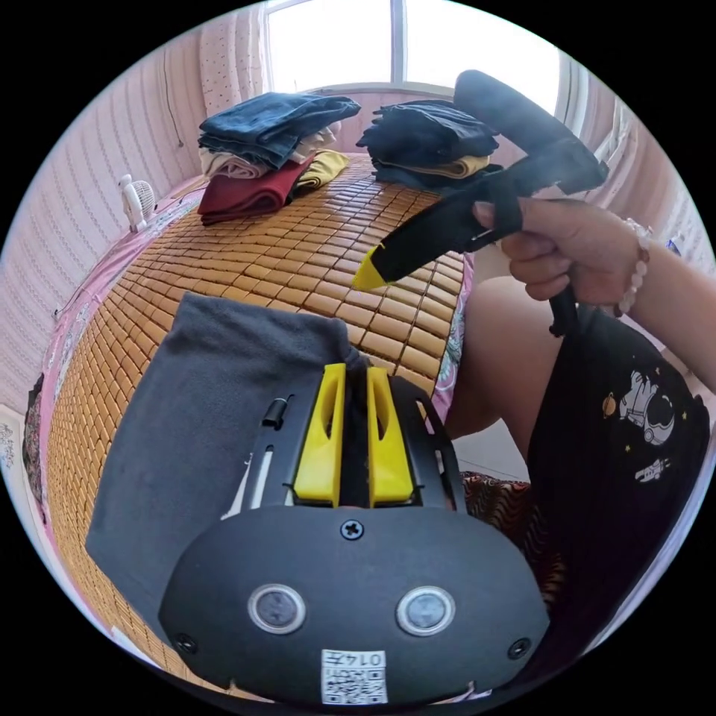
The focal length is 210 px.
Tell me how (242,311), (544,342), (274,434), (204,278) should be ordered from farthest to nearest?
(204,278)
(242,311)
(544,342)
(274,434)

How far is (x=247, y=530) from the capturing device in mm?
42

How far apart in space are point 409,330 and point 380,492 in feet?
0.63

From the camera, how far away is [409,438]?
0.259 ft

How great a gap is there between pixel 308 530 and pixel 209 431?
19.5 cm

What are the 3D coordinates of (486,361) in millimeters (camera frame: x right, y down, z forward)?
(158, -5, 236)

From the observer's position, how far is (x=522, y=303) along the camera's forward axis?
205 millimetres

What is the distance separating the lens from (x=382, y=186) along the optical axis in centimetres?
42.5

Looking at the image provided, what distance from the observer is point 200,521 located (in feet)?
0.44

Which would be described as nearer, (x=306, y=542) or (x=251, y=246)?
(x=306, y=542)

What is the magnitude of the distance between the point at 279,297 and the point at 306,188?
1.301 ft

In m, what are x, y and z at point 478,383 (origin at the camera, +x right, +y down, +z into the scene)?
(0.159, 0.025, 0.257)

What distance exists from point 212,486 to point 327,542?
18.7 cm

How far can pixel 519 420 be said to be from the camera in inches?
7.86

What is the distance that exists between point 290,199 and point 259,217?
83 mm

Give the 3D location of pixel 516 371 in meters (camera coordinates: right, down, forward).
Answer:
(0.177, 0.008, 0.199)

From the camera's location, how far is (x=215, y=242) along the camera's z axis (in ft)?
1.14

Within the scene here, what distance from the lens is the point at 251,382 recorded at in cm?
19.8

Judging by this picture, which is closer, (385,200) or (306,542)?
(306,542)

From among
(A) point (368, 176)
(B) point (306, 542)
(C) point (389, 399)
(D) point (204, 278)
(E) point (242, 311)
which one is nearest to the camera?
(B) point (306, 542)

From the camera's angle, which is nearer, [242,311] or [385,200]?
[242,311]

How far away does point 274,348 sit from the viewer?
0.20 metres

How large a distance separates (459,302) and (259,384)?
26.4 cm
